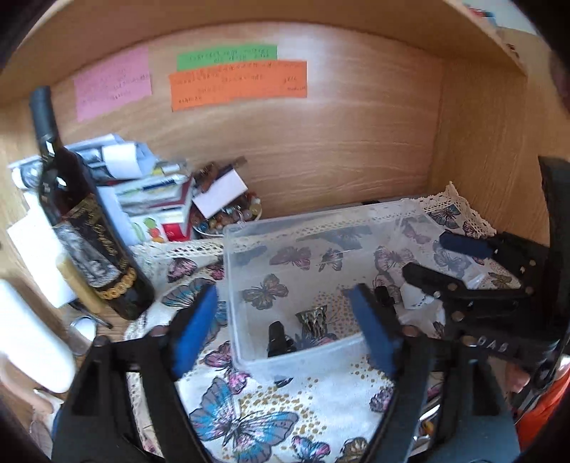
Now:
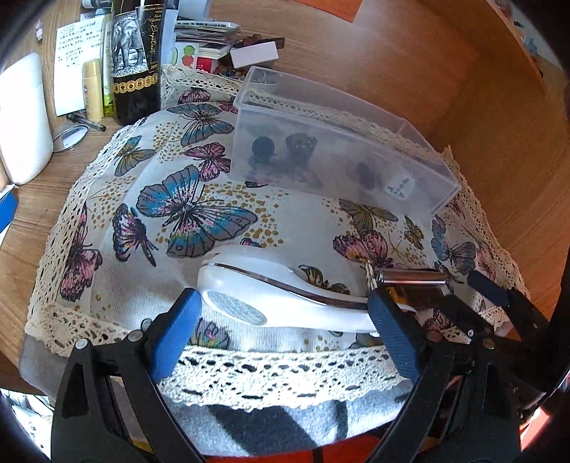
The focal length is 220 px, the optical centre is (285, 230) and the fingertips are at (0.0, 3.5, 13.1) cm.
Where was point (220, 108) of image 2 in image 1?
[212, 277]
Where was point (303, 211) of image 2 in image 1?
[336, 392]
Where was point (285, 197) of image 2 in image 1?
[315, 386]
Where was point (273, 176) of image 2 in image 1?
[298, 363]
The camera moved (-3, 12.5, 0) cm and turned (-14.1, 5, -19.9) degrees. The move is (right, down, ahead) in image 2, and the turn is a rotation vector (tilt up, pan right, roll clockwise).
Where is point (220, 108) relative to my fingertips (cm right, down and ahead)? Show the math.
Match in image 1: (212, 277)
Lens distortion: too large to triangulate
Depth: about 25.6 cm
Right of the camera: about -8.8 cm
Down from the camera: about -16.6 cm
Offset = (right, down, depth) - fingertips = (-8.8, -16.6, 25.6) - (0.0, 3.5, 13.1) = (-8.8, -20.1, 12.5) cm
Between the fingers? no
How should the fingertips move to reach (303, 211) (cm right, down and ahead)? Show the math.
Match in image 1: (336, 392)
Lens distortion: too large to triangulate
Depth: about 19.0 cm
Right of the camera = (x - centre x) * depth / focal length = (303 - 285) * 19.0 / 220 = 1.6 cm
Down from the camera = (y - centre y) * depth / focal length = (211 - 230) * 19.0 / 220 = -1.6 cm
Offset = (right, down, depth) - fingertips = (1.6, -1.6, 19.0) - (0.0, 3.5, 13.1) = (1.6, -5.1, 5.9) cm
Between the fingers? no
